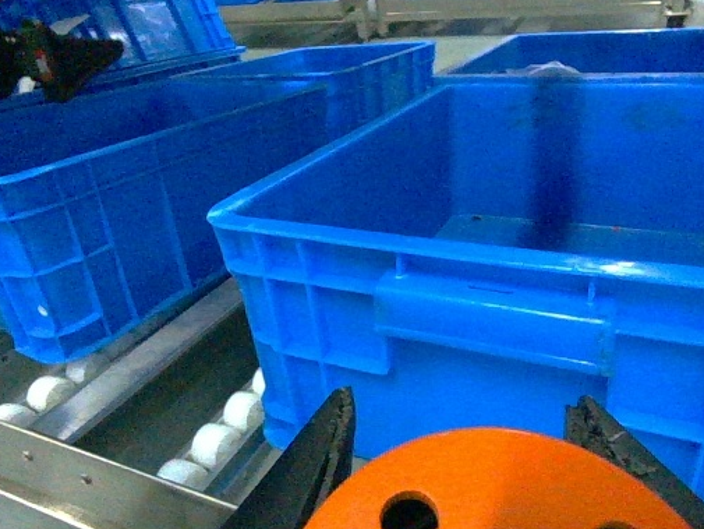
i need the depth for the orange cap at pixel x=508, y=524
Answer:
It's roughly 0.058 meters from the lens.
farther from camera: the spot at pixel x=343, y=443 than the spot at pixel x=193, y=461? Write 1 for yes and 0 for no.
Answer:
0
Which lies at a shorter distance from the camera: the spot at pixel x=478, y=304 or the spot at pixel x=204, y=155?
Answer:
I'd say the spot at pixel x=478, y=304.
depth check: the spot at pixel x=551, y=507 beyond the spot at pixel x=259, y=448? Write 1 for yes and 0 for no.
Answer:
0
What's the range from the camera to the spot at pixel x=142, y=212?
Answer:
Roughly 0.531 meters.
